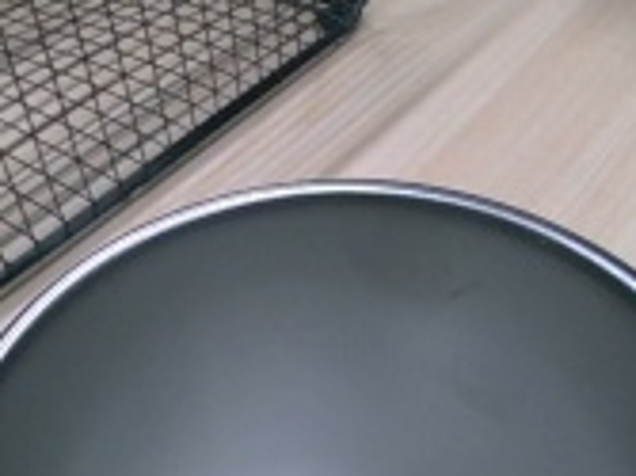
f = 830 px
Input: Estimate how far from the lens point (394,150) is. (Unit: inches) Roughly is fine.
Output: 12
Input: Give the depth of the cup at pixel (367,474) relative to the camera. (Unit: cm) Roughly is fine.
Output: 11
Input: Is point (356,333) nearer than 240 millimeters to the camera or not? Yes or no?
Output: Yes
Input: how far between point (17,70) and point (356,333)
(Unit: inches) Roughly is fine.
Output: 12
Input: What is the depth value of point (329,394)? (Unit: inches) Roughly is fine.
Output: 4
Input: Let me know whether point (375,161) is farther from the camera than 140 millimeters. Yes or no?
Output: Yes
